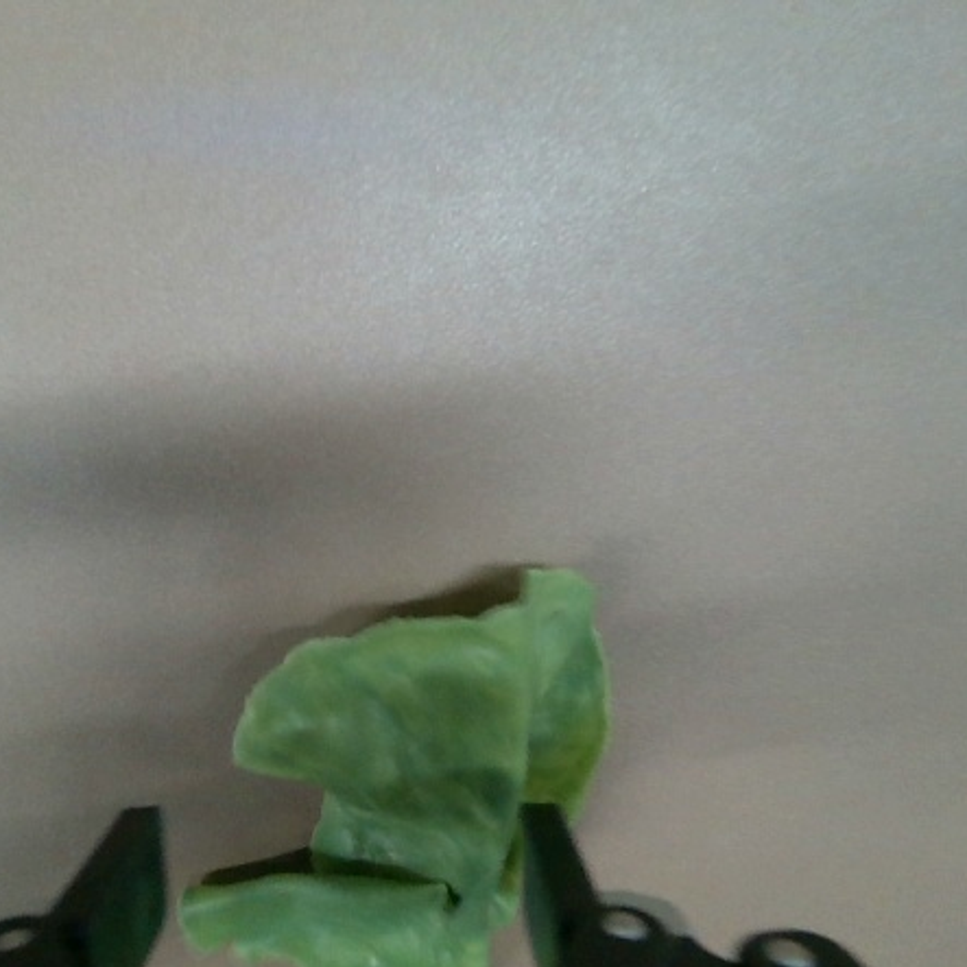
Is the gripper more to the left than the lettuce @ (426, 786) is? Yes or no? yes
